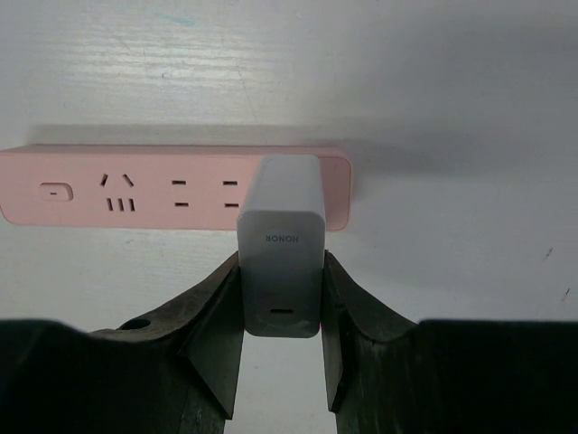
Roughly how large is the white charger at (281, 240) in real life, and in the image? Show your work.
Actual size ≈ 8.0 cm
Endpoints: (281, 155), (281, 336)
Size in pixels = 336 − 155 = 181 px
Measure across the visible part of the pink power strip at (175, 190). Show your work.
Actual size ≈ 4.6 cm
Endpoints: (175, 228), (176, 146)
Size in pixels = √((176 − 175)² + (228 − 146)²) = 82 px
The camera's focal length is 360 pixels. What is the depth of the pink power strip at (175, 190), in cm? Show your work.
Distance from the camera = focal length × actual size / size in pixels = 360 × 4.6 / 82 = 20.2 cm
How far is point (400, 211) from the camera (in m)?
0.22
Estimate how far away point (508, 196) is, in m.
0.21
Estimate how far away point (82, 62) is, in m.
0.19
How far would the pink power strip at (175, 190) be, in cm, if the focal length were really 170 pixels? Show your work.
Distance from the camera = focal length × actual size / size in pixels = 170 × 4.6 / 82 = 9.5 cm
